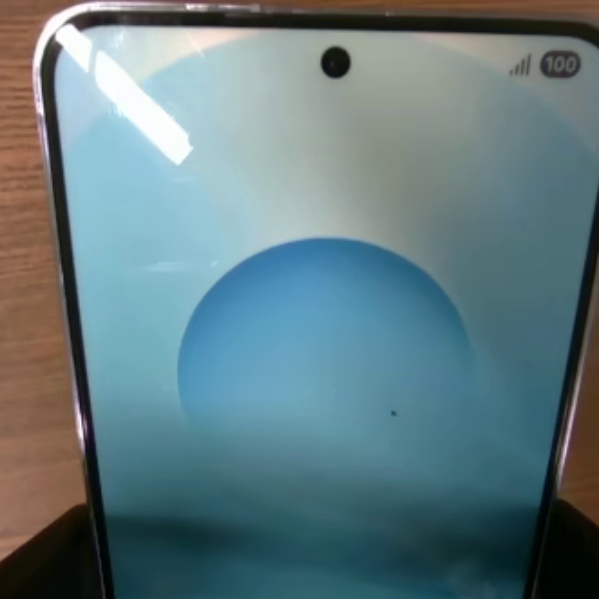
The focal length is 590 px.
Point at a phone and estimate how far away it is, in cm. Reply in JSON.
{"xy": [335, 172], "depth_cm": 7.4}
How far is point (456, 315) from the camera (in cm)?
8.0
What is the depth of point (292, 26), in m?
0.07
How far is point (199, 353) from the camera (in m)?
0.08
